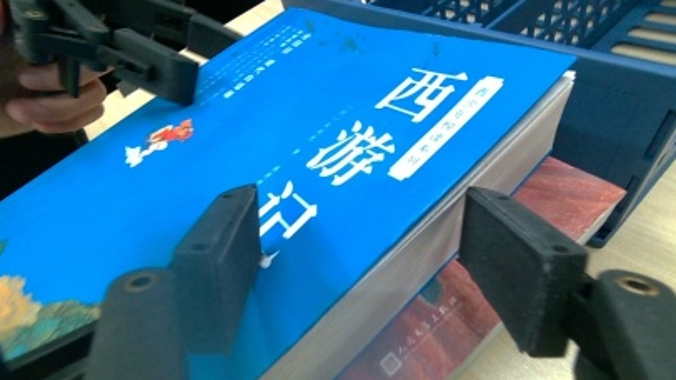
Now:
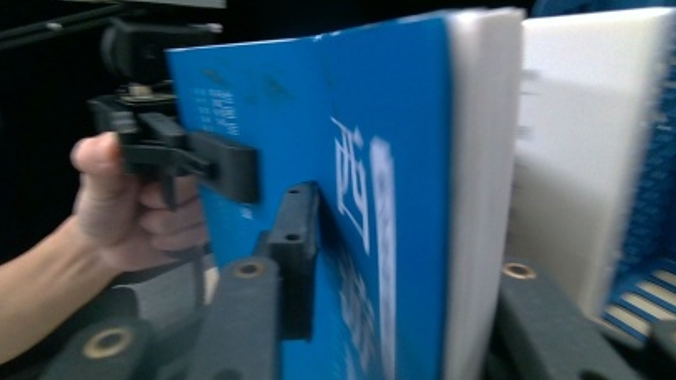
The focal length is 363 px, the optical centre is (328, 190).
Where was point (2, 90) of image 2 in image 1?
out of view
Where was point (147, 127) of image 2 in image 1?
moved
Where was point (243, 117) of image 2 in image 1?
moved
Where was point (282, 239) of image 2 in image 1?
moved
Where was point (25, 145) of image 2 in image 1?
out of view
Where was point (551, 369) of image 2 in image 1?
on the gripper
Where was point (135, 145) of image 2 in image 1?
moved
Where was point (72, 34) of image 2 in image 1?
out of view
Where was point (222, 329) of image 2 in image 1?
on the gripper
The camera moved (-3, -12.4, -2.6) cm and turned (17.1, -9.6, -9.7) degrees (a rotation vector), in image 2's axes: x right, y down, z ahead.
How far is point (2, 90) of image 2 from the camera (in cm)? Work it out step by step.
Match in image 1: out of view, so can't triangulate
Depth ≈ 99.8 cm
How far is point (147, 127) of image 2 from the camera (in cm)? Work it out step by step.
Match in image 1: it moved, so can't triangulate
Depth ≈ 18.9 cm
